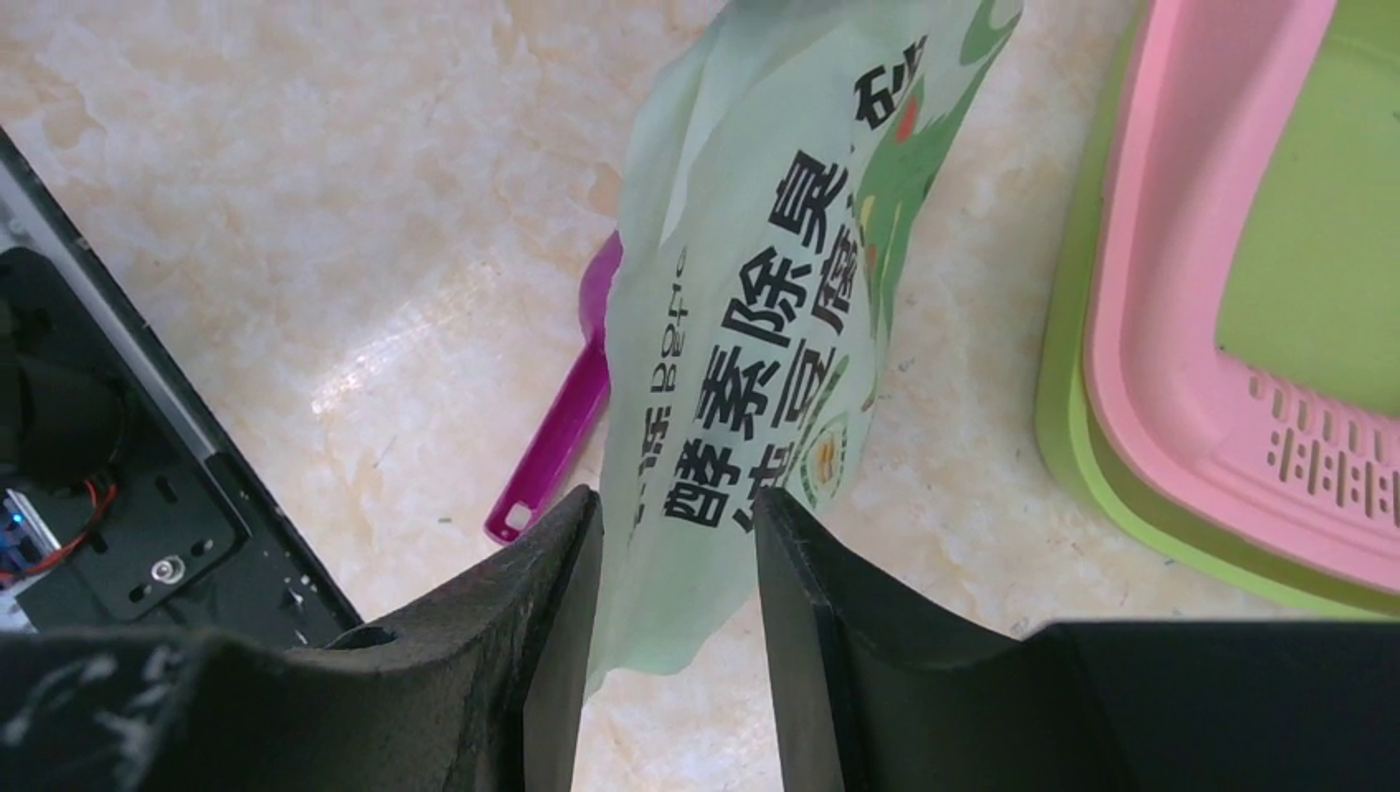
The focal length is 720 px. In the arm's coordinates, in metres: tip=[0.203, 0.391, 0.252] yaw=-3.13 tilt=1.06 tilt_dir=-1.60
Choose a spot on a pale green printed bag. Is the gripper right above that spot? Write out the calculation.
Pale green printed bag: pixel (799, 119)
Where the gripper would land: (674, 507)
Offset right in the image ≈ 0.025 m
Offset up in the image ≈ 0.084 m
Image right, in the arm's axes = (cos(yaw), sin(yaw)) = (cos(-3.13), sin(-3.13)) = (-1.000, -0.012)
Image up, in the arm's axes = (-sin(yaw), cos(yaw)) = (0.012, -1.000)
Move = offset right * image right + offset up * image up = 0.025 * (-1.000, -0.012) + 0.084 * (0.012, -1.000) = (-0.024, -0.084) m
Target = tip + move = (0.203, 0.391) + (-0.024, -0.084) = (0.179, 0.307) m
Distance to move = sqrt((-0.024)^2 + (-0.084)^2) = 0.087 m
Lined up (within 0.02 m)? 0.087 >= 0.02, so no
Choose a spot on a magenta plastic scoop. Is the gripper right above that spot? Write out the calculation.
Magenta plastic scoop: pixel (562, 436)
Where the gripper would land: (674, 507)
Offset right in the image ≈ -0.052 m
Offset up in the image ≈ 0.045 m
Image right, in the arm's axes = (cos(yaw), sin(yaw)) = (cos(-3.13), sin(-3.13)) = (-1.000, -0.012)
Image up, in the arm's axes = (-sin(yaw), cos(yaw)) = (0.012, -1.000)
Move = offset right * image right + offset up * image up = -0.052 * (-1.000, -0.012) + 0.045 * (0.012, -1.000) = (0.053, -0.044) m
Target = tip + move = (0.203, 0.391) + (0.053, -0.044) = (0.256, 0.347) m
Distance to move = sqrt(0.053^2 + (-0.044)^2) = 0.069 m
Lined up (within 0.02 m)? 0.069 >= 0.02, so no
